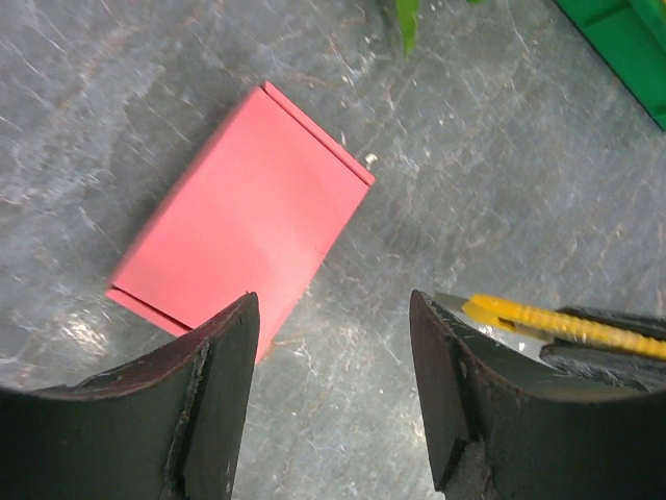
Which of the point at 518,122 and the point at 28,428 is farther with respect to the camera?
the point at 518,122

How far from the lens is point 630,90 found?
37.6 centimetres

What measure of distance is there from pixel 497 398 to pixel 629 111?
16.92 inches

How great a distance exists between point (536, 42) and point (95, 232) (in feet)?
1.124

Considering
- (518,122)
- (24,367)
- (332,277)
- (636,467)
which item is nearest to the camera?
(636,467)

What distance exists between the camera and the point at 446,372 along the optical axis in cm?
9.7

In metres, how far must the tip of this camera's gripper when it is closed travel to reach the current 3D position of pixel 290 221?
0.078

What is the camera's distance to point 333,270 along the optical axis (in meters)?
0.256

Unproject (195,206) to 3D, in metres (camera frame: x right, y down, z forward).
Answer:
(-0.068, -0.021, 0.192)

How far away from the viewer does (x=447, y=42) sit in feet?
0.936

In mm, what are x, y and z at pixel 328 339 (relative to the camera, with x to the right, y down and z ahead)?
(-7, 55, 257)

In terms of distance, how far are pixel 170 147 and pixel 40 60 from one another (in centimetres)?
6.5

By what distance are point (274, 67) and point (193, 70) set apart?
0.045m

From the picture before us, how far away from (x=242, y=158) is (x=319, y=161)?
0.042m

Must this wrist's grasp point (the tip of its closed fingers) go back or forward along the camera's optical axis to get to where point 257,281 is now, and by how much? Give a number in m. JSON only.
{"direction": "forward", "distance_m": 0.060}

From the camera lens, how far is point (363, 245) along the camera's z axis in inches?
10.42

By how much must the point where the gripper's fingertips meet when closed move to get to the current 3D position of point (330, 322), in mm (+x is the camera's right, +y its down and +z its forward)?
(-3, 25, 108)

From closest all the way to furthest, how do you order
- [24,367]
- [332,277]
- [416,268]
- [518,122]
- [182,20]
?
[24,367], [182,20], [332,277], [416,268], [518,122]

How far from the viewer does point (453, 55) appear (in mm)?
288

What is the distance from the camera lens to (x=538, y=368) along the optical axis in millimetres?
81

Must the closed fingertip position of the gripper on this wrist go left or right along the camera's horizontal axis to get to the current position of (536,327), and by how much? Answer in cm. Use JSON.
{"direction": "right", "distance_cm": 9.1}

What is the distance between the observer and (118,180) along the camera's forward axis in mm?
202

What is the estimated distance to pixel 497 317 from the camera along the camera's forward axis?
0.196m

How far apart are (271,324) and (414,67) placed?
19.4 cm

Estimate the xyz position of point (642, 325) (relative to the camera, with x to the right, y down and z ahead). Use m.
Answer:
(0.124, 0.031, 0.166)

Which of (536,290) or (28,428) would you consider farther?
(536,290)

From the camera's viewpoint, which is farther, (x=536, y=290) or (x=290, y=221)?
(x=536, y=290)
